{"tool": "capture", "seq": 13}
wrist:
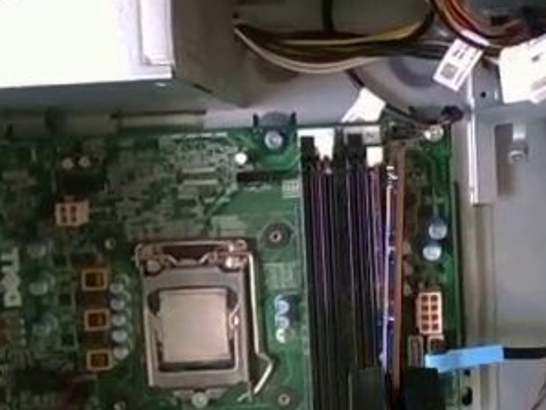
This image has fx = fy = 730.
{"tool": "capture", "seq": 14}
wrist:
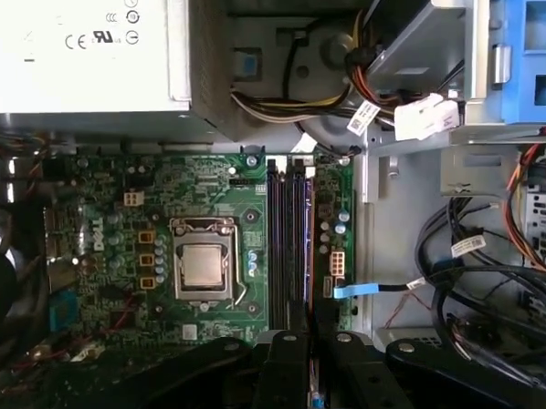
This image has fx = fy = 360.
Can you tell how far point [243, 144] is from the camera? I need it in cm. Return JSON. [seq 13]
{"estimate_cm": 33.1}

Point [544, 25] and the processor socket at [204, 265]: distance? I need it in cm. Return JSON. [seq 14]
{"estimate_cm": 24.7}

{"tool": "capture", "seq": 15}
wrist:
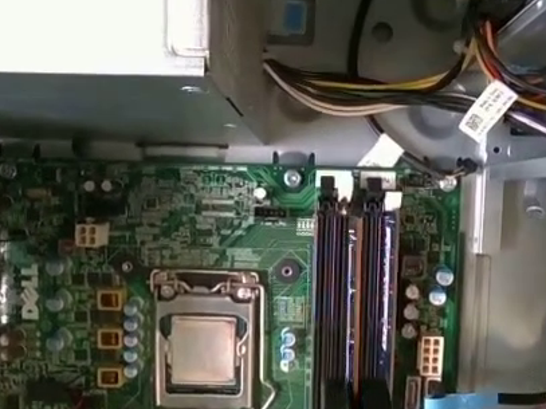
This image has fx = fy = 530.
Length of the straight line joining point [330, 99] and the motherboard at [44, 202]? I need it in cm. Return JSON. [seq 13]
{"estimate_cm": 13.9}

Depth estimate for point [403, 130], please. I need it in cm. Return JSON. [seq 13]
{"estimate_cm": 31.9}

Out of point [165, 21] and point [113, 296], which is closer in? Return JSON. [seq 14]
{"estimate": "point [165, 21]"}

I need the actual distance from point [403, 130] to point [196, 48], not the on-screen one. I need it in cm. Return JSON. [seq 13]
{"estimate_cm": 12.8}

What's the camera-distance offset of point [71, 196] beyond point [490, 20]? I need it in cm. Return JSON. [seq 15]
{"estimate_cm": 6.0}

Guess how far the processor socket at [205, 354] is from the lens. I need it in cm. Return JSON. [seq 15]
{"estimate_cm": 24.7}

